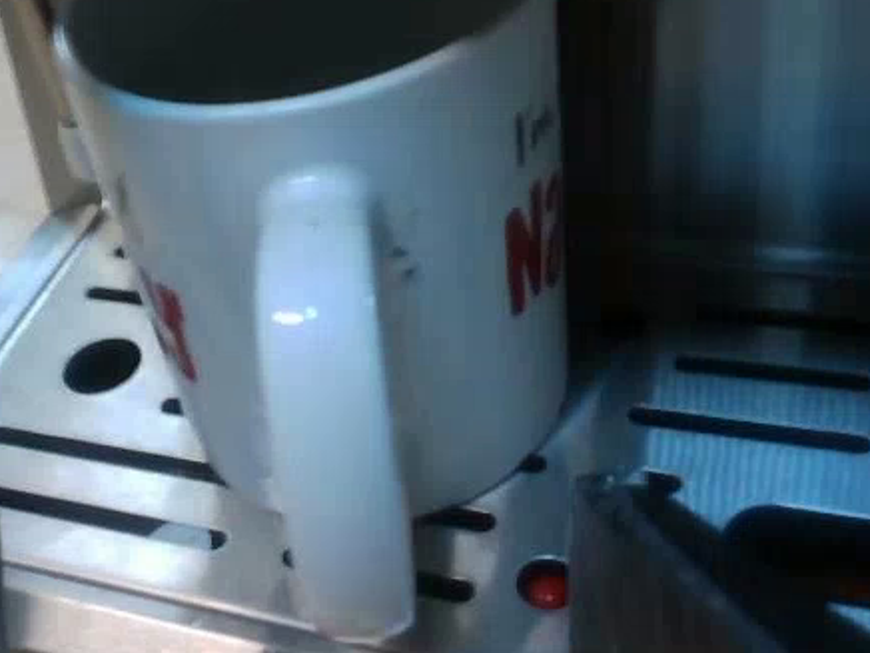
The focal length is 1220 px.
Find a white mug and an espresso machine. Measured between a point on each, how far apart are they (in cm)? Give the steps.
White mug: pixel (318, 118), depth ≈ 16.7 cm
Espresso machine: pixel (725, 100), depth ≈ 24.0 cm
Offset across the image ≈ 8.4 cm
Depth offset = 24.0 - 16.7 = 7.3 cm
Straight-line distance = √(offset across the image² + depth offset²) = √(8.4² + 7.3²) = 11.1 cm
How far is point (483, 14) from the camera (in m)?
0.180
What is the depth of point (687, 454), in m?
0.226
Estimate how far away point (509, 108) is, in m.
0.180
